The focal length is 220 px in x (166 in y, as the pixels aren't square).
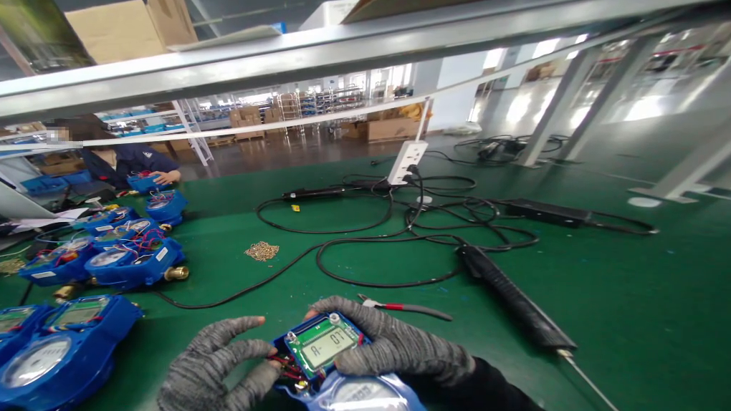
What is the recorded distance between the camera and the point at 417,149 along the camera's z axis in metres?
0.705

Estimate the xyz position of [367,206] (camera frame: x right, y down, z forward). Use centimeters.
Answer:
(0.0, 0.5, 71.9)

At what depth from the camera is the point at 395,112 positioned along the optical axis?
216.49 inches

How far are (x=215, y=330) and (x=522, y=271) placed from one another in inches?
20.10

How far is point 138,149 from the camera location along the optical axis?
0.921m

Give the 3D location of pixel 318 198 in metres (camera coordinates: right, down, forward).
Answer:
(-0.157, -0.034, 0.761)

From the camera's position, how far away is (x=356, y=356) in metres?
0.196

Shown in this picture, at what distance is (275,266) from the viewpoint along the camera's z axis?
1.424 feet

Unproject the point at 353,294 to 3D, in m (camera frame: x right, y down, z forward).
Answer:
(-0.019, 0.203, 0.391)

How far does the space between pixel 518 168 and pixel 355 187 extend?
2.087ft

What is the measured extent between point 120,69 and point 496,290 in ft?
2.274

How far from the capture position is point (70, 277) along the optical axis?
27.5 centimetres

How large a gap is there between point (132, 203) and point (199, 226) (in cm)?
63.8

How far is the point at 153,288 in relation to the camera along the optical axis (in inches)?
13.20

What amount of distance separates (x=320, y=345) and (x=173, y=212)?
0.652 metres

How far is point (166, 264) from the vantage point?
0.338 metres

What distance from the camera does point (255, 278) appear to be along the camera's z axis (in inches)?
15.55

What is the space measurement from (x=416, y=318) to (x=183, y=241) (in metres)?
0.596
